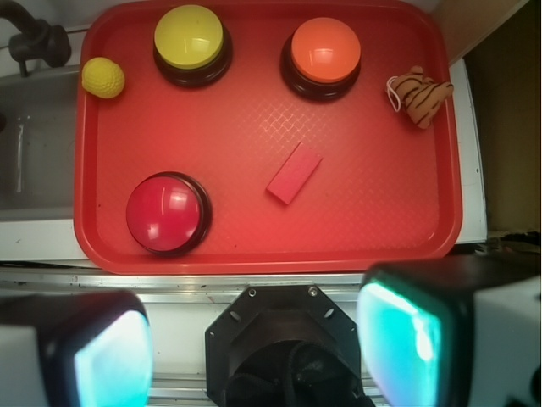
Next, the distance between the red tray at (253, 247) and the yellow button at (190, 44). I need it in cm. Straight line: 21.2 centimeters.
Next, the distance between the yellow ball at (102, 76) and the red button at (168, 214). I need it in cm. Straight line: 15.6 centimeters.
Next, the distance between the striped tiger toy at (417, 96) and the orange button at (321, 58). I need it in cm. Straight line: 10.5 centimeters.
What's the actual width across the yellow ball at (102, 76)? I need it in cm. Close to 4.3 centimeters.
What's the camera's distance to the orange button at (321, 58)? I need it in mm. Roughly 267 millimeters from the viewpoint.
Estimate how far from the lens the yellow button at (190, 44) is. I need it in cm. Its depth is about 26.8 centimeters.
